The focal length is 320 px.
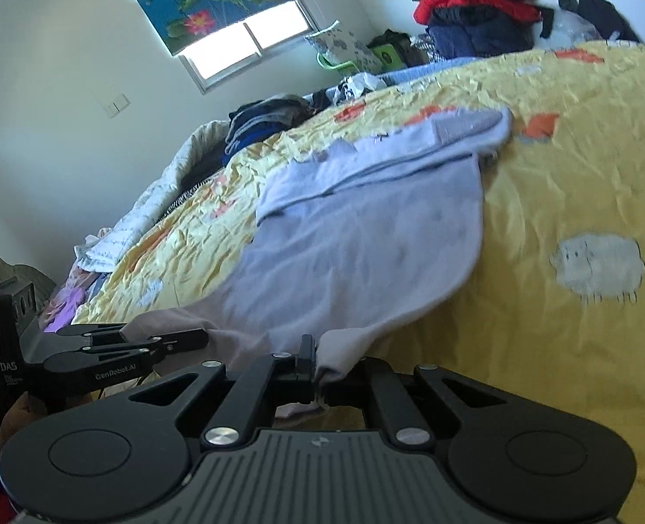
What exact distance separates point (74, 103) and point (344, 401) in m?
2.571

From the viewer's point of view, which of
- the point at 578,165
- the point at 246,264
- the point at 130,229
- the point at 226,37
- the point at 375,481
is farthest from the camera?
the point at 226,37

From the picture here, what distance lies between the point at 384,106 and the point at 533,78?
13.68 inches

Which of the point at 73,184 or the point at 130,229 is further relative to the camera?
the point at 73,184

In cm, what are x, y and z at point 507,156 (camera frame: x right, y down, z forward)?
(19.8, -11.3, 29.6)

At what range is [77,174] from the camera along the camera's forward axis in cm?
175.2

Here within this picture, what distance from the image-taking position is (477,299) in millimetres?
197

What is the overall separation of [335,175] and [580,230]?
0.341 meters

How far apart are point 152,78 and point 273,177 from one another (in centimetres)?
203.5

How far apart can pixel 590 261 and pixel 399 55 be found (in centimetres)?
255.0

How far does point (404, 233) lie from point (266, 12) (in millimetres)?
2662

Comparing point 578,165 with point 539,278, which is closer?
point 539,278

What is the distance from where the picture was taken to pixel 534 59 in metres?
0.495

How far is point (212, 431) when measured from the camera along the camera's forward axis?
0.056 meters

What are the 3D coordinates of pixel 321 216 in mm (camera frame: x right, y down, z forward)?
(-1, -56, 393)

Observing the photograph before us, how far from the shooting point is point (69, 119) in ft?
5.235

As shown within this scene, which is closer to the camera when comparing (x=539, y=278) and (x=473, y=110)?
(x=539, y=278)

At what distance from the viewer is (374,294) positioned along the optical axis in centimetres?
24.7

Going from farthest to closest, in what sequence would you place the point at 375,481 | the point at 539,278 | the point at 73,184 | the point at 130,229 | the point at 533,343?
the point at 73,184 > the point at 130,229 > the point at 539,278 > the point at 533,343 > the point at 375,481

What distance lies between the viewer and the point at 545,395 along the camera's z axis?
12.9 centimetres

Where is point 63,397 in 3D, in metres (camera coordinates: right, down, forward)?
(-0.179, 0.093, 0.157)

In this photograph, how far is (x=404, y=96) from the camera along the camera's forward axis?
2.192 feet

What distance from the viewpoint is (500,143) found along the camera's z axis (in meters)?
0.301
